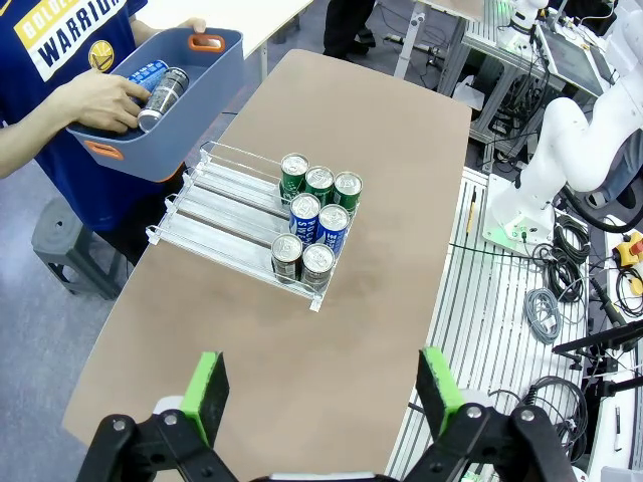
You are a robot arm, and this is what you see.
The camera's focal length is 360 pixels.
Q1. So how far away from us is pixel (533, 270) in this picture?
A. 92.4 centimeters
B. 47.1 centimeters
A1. A. 92.4 centimeters

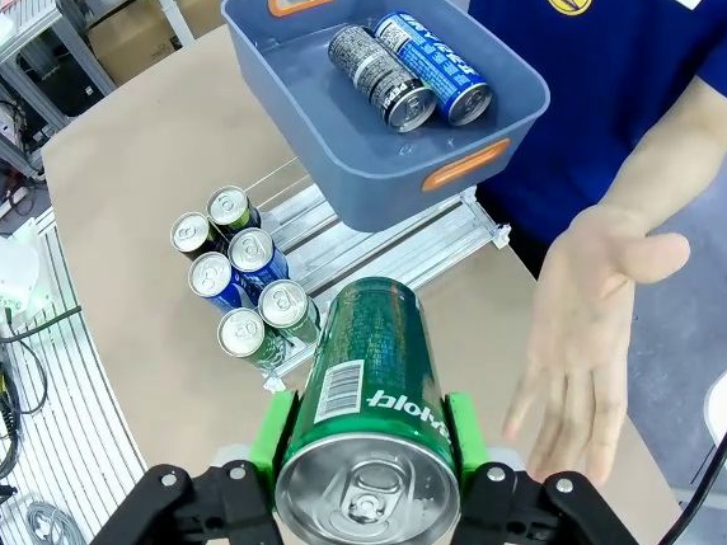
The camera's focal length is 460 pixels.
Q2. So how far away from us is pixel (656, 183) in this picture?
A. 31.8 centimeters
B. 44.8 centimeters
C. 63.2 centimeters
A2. A. 31.8 centimeters

